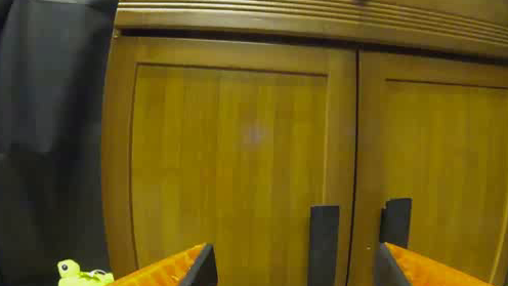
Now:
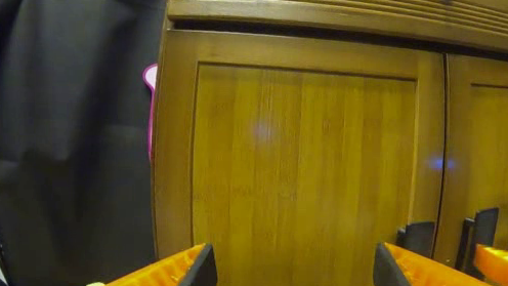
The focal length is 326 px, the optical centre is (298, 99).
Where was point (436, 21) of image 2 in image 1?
[352, 21]
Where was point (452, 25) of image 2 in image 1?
[368, 24]
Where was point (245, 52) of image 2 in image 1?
[174, 55]
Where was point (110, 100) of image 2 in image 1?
[86, 100]
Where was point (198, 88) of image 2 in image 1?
[136, 85]
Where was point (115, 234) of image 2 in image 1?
[91, 223]
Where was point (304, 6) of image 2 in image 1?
[228, 14]
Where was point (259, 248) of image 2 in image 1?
[187, 222]
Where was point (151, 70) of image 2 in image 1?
hidden
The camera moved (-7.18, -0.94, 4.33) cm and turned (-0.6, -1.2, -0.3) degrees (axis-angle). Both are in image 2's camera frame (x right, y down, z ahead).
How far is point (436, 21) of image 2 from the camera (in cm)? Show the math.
In image 1: (352, 21)
Lens distortion: too large to triangulate
Estimated depth ≈ 29.2 cm
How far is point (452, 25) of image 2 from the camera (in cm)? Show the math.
In image 1: (368, 24)
Lens distortion: too large to triangulate
Estimated depth ≈ 29.5 cm
